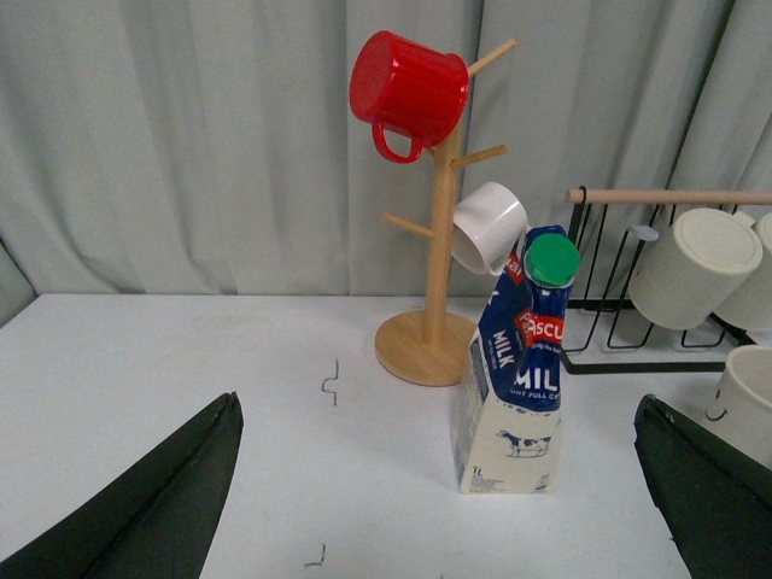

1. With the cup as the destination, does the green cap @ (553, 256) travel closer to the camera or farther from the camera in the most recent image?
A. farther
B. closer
A
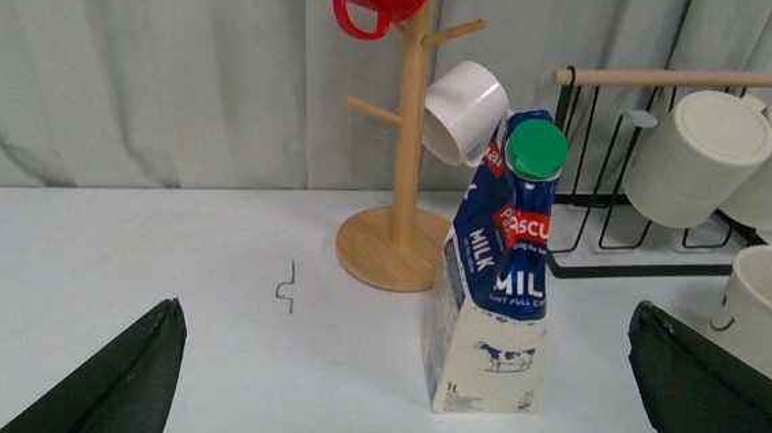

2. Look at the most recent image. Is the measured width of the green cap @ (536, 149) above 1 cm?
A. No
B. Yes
B
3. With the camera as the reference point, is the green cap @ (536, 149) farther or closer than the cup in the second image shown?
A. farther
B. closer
B
